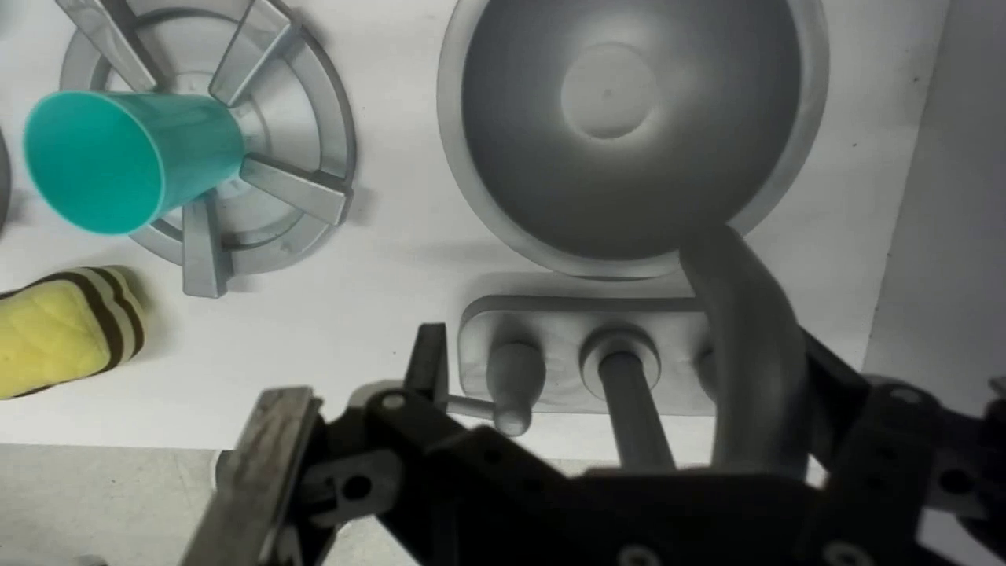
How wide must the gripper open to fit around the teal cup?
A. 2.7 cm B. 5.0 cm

B

